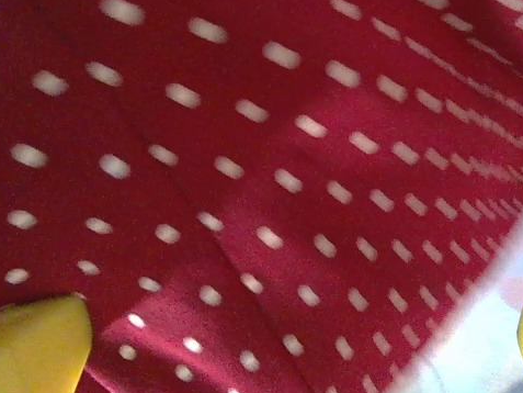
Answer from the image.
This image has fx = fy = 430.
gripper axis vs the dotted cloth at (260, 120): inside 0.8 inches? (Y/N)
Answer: N.
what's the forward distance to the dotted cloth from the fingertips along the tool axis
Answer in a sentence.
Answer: In the gripper's forward direction, the gap from the tips to the dotted cloth measures 1.0 inches.
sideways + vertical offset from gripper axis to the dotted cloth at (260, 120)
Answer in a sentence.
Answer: The in-plane displacement from the gripper axis to the dotted cloth at (260, 120) amounts to 0.4 inches left and 1.4 inches up.
